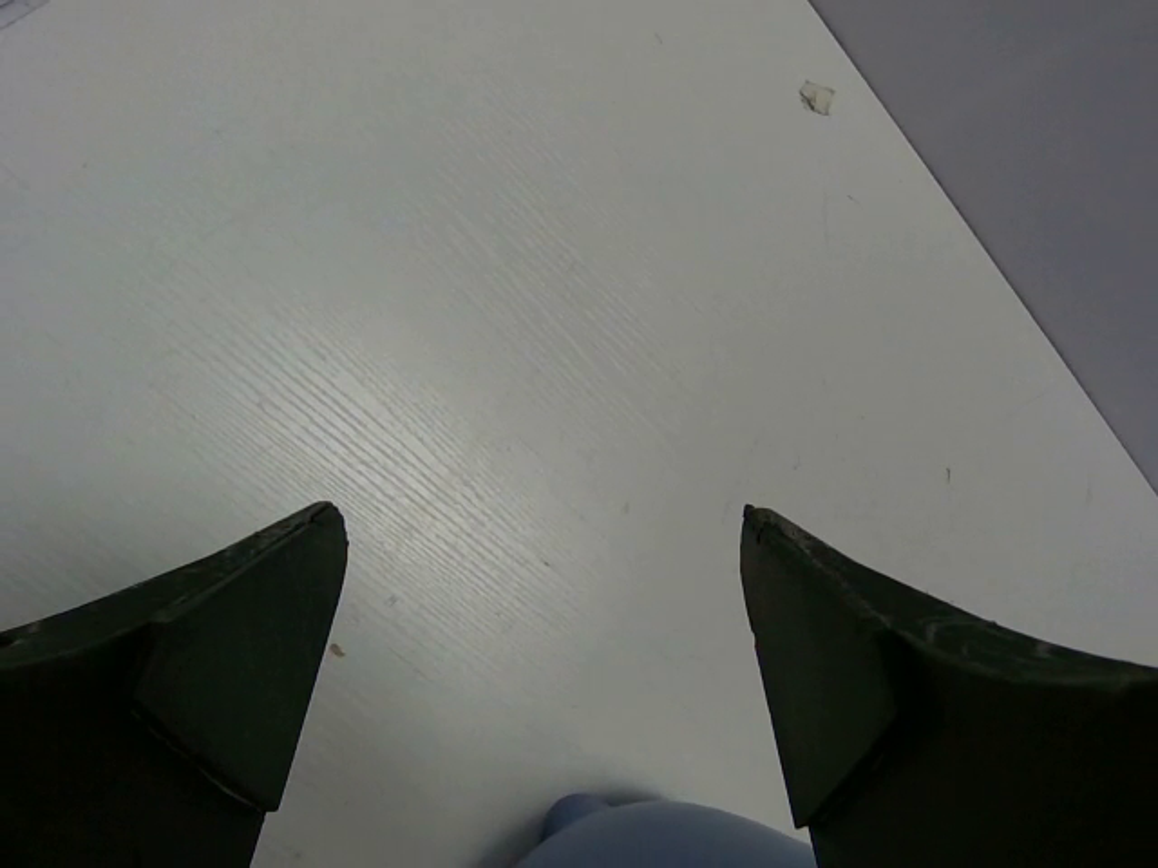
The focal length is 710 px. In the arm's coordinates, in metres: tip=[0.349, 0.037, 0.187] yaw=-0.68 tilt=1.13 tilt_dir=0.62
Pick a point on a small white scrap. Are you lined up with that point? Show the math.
Small white scrap: at (815, 94)
Going straight down, the gripper lands at: (352, 540)
Error right in the image ≈ 0.271 m
Error up in the image ≈ 0.290 m
Image right, in the arm's axes = (cos(yaw), sin(yaw)) = (cos(-0.68), sin(-0.68)) = (0.778, -0.629)
Image up, in the arm's axes = (-sin(yaw), cos(yaw)) = (0.629, 0.778)
Move = error right · image right + error up · image up = 0.271 · (0.778, -0.629) + 0.290 · (0.629, 0.778) = (0.393, 0.055) m
Target = tip + move = (0.349, 0.037) + (0.393, 0.055) = (0.742, 0.092) m
Length of the move = √(0.393² + 0.055²) = 0.397 m
Lined up (within 0.02 m)? 0.397 ≥ 0.02, so no
